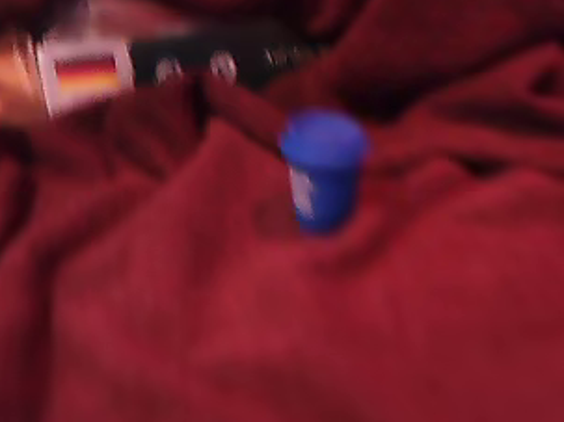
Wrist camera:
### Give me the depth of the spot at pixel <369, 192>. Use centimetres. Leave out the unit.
36.7

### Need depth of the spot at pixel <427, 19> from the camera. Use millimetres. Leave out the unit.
406

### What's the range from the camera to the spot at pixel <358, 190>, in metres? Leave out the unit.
0.345

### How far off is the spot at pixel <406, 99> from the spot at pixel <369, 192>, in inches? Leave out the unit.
2.9

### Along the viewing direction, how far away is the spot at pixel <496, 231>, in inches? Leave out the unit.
13.4

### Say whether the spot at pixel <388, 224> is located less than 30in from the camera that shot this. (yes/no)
Yes

